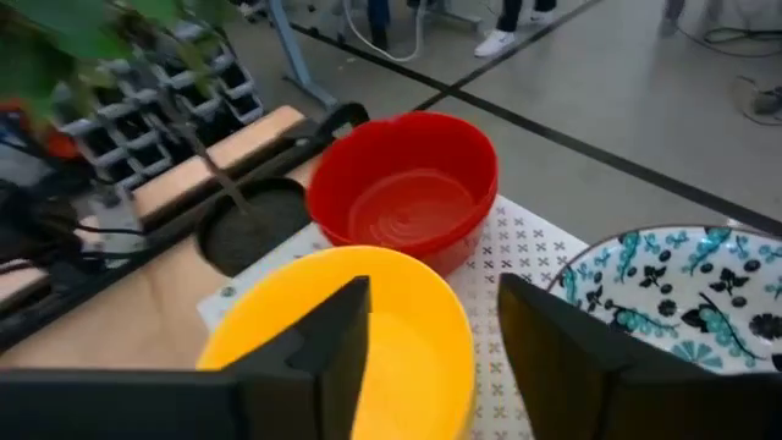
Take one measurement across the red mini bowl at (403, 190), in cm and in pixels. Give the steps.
Actual size ≈ 11.5 cm
Opposite edges: (321, 161), (491, 207)
Size in pixels = √((491 − 321)² + (207 − 161)²) = 176 px
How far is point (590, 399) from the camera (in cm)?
6.5
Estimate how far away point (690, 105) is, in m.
1.677
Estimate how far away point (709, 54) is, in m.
1.883
